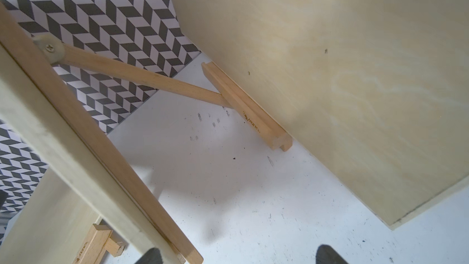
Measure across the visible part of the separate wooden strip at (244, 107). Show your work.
True span ≈ 17.6 cm
Opposite edges: (201, 65), (288, 149)
Apparent span = √((288 - 201)² + (149 - 65)²) = 121 px
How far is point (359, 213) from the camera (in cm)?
18.7
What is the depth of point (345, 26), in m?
0.095
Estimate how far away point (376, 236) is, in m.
0.175
